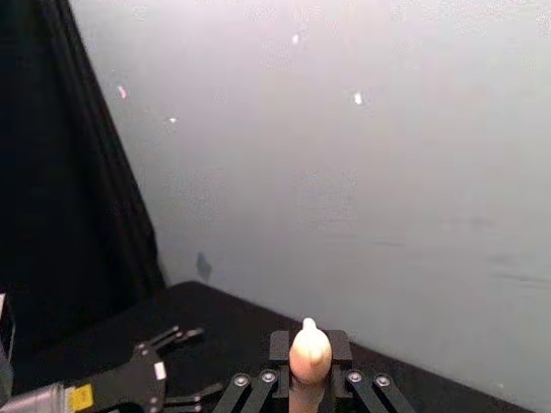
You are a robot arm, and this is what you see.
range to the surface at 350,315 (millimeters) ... 595
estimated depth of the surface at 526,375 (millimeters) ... 421
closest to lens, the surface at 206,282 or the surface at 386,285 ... surface at 386,285
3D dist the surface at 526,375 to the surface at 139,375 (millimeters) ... 416
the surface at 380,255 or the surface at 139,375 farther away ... surface at 380,255
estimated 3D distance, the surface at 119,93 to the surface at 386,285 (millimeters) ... 711
